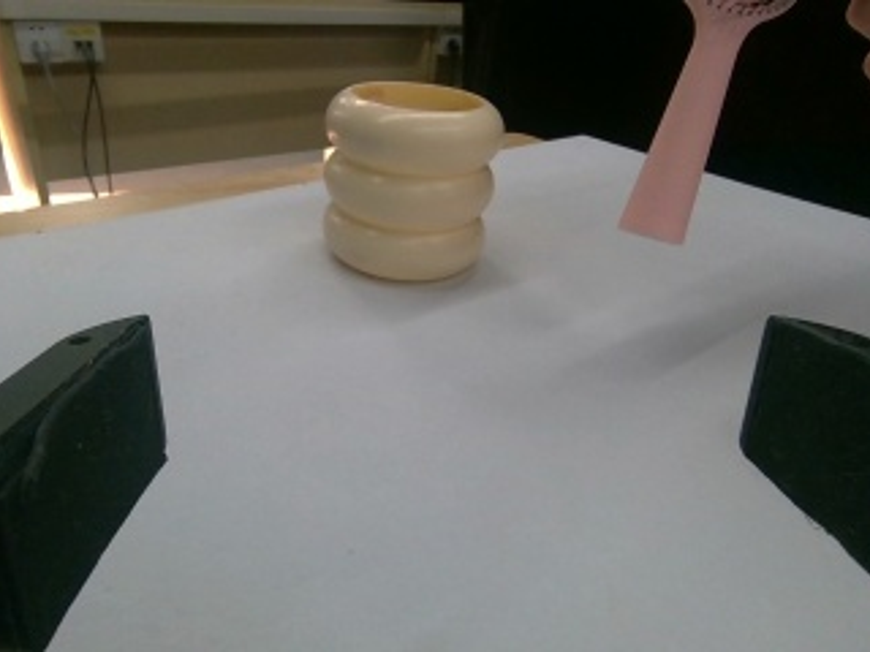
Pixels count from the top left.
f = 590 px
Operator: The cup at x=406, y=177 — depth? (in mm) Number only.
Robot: 323
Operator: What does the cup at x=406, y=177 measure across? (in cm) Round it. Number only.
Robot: 10
